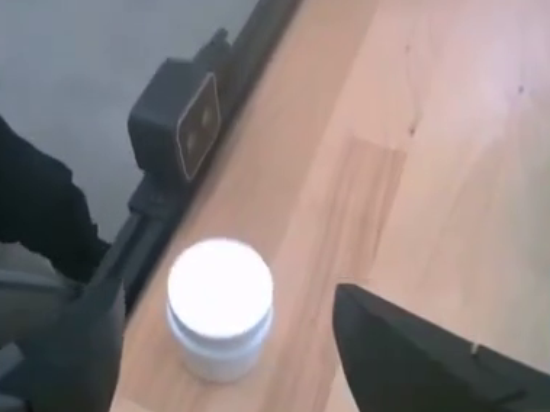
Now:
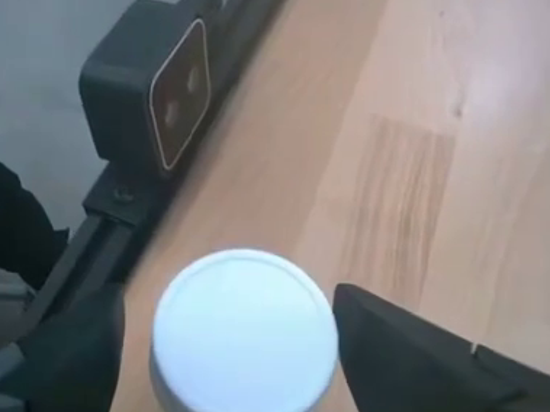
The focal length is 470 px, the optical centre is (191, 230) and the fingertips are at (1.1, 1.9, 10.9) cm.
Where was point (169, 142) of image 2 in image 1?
[190, 161]
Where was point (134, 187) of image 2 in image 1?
[165, 193]
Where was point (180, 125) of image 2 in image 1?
[198, 148]
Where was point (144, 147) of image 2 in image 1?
[172, 165]
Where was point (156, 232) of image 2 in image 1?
[180, 225]
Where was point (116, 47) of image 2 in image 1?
[154, 97]
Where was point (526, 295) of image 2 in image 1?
[448, 268]
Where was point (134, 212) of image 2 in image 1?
[164, 211]
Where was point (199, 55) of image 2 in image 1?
[211, 99]
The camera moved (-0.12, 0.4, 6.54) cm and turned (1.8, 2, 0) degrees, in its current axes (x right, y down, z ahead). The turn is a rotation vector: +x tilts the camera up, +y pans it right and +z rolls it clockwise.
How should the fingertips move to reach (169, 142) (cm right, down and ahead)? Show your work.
In image 1: (190, 161)
Lens distortion: small
Without the rotation = (190, 161) rotated by (-1.8, -2, 0) degrees = (174, 176)
Disparity in y = 176 - 142 = 34 px
Pixels from centre = 176 - 230 = -54 px
Depth = (focal length · move down - pixels from centre · move ahead) / disparity = (470 · 0.4 - (-54) · 6.54) / 34 = (188 - (-353.16)) / 34 = 541.16 / 34 = 15.9 cm
Right of the camera = (x - centre x) · depth / focal length = (169 - 191) · 15.9 / 470 = -0.7 cm
Down from the camera = (y - centre y) · depth / focal length = (142 - 230) · 15.9 / 470 = -3.0 cm
Offset = (right, down, depth) - fingertips = (-0.7, -3.0, 15.9) - (1.1, 1.9, 10.9) = (-1.8, -4.9, 5.0) cm
Would the fingertips close on that exact spot? no
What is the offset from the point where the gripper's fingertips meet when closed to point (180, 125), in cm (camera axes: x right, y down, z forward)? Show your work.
In image 1: (198, 148)
Lens distortion: small
Without the rotation = (198, 148) rotated by (-1.8, -2, 0) degrees = (182, 163)
Disparity in y = 163 - 125 = 38 px
Pixels from centre = 163 - 230 = -67 px
Depth = (focal length · move down - pixels from centre · move ahead) / disparity = (470 · 0.4 - (-67) · 6.54) / 38 = (188 - (-438.18)) / 38 = 626.18 / 38 = 16.5 cm
Right of the camera = (x - centre x) · depth / focal length = (180 - 191) · 16.5 / 470 = -0.4 cm
Down from the camera = (y - centre y) · depth / focal length = (125 - 230) · 16.5 / 470 = -3.7 cm
Offset = (right, down, depth) - fingertips = (-0.4, -3.7, 16.5) - (1.1, 1.9, 10.9) = (-1.5, -5.6, 5.6) cm
Would the fingertips close on that exact spot? no
